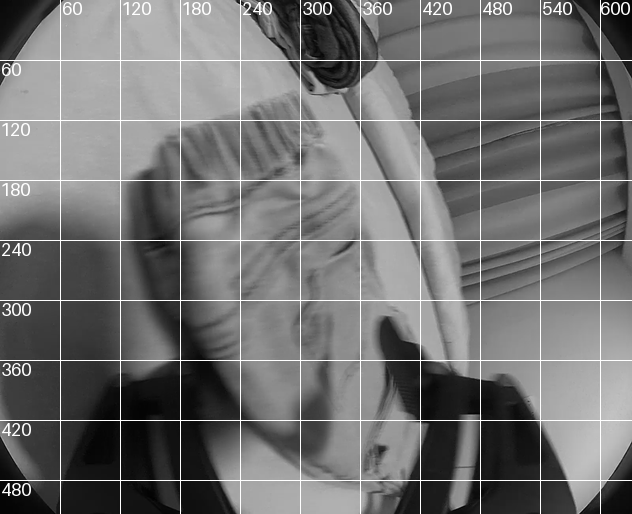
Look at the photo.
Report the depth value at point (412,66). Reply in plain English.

The distance between the camera and point (412,66) comes out to 855 mm.

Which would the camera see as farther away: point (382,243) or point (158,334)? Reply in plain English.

Of the two, point (382,243) and point (158,334), the farther is point (382,243).

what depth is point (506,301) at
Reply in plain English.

Relative to the camera, point (506,301) sits at a depth of 1367 mm.

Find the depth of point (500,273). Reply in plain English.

Point (500,273) appears at a camera distance of 1313 mm.

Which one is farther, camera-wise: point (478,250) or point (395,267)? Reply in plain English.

When point (478,250) and point (395,267) are compared by camera distance, the farther is point (478,250).

